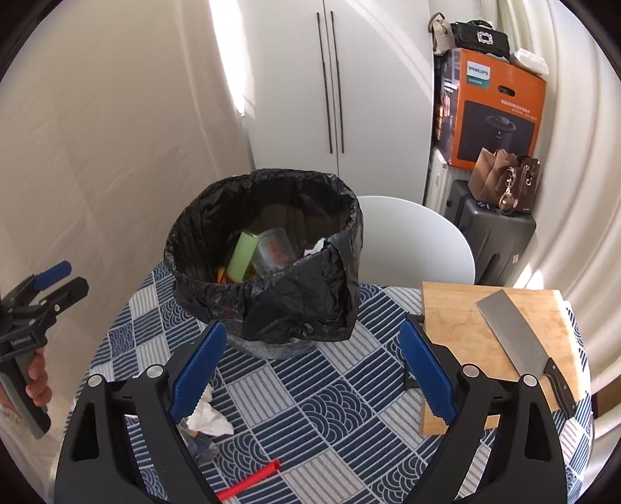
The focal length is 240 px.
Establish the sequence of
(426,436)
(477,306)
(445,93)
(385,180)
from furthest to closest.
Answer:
1. (385,180)
2. (445,93)
3. (477,306)
4. (426,436)

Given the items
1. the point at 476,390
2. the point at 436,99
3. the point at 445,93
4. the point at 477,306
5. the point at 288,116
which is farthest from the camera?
the point at 288,116

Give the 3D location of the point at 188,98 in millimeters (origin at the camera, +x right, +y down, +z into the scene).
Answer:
(-483, -638, 708)

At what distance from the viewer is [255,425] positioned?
252 mm

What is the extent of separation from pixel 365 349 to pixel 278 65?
1252mm

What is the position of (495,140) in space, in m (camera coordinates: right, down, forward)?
(0.761, -0.481, 0.666)

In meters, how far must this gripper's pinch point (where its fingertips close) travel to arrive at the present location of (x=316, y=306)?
0.06

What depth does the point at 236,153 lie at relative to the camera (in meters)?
1.14

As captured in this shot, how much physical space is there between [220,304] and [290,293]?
63 mm

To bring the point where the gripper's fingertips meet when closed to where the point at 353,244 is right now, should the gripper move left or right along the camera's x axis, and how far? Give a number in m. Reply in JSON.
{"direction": "right", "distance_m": 0.039}

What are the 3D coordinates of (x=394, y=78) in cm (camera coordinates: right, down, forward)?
(39.6, -84.1, 83.6)

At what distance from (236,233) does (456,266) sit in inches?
16.66

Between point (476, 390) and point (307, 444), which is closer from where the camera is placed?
point (476, 390)

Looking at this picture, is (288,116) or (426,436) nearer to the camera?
(426,436)

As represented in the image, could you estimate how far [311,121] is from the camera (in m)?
1.09

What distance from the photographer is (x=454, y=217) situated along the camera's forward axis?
89.5 centimetres

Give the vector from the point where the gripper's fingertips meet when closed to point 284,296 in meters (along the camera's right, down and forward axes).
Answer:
(-0.021, -0.007, 0.052)

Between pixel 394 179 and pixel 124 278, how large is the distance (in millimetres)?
1320

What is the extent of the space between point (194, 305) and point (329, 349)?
20.1 cm

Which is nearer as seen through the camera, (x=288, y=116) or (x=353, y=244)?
(x=353, y=244)

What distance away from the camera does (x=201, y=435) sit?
0.23 m

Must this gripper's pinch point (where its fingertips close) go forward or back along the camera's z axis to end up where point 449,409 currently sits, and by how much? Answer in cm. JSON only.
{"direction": "back", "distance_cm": 7.3}

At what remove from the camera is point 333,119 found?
1058 millimetres

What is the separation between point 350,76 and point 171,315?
3.869 ft

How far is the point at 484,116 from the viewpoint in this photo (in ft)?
2.03

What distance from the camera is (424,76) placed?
30.85 inches

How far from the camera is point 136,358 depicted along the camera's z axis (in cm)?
32.7
